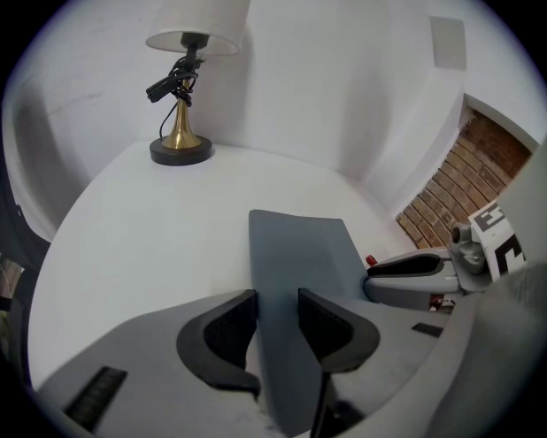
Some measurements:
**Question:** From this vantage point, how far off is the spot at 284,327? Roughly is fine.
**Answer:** ~4 in

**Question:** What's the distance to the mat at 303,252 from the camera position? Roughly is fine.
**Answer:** ~5 in

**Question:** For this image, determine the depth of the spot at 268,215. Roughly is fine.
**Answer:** ~6 in

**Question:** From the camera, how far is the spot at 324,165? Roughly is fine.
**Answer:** ~18 in

